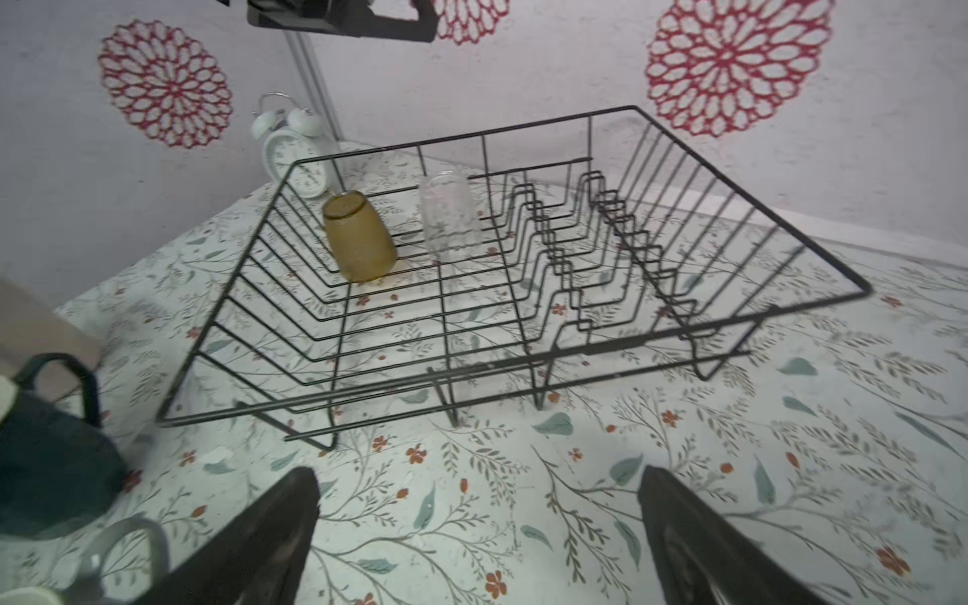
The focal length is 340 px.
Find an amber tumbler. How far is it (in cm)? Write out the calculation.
Pixel: (359, 236)
Edges: (329, 249), (384, 224)
Span in pixels = √((384 − 329)² + (249 − 224)²) = 60 px
Physical span ≈ 6.6 cm
Depth = focal length × physical span ÷ span in pixels = 340 × 6.6 ÷ 60 = 37.4 cm
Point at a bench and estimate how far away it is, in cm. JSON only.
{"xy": [733, 497], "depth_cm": 24.7}
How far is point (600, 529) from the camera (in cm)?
24.3
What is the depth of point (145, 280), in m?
0.495
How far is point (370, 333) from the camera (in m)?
0.386
